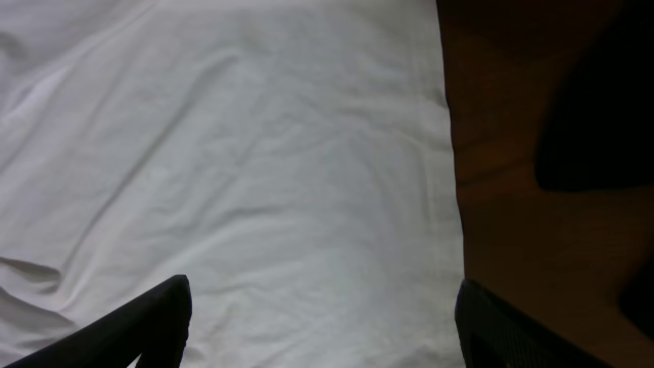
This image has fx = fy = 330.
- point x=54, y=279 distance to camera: 321 mm.
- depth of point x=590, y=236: 232 mm.
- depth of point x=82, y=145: 288 mm.
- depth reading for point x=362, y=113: 243 mm.
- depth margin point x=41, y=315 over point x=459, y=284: 78 mm.
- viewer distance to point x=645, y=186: 221 mm.
